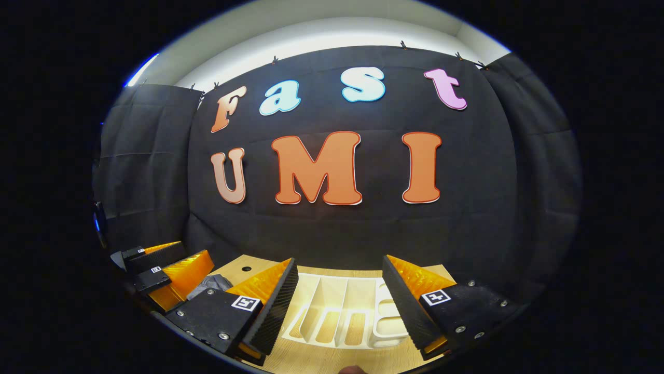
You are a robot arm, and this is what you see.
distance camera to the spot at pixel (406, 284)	8.8 centimeters
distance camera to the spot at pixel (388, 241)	64.4 centimeters
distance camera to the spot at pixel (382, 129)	56.6 centimeters
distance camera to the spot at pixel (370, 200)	62.0 centimeters
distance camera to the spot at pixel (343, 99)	57.4 centimeters
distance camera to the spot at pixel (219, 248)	85.4 centimeters
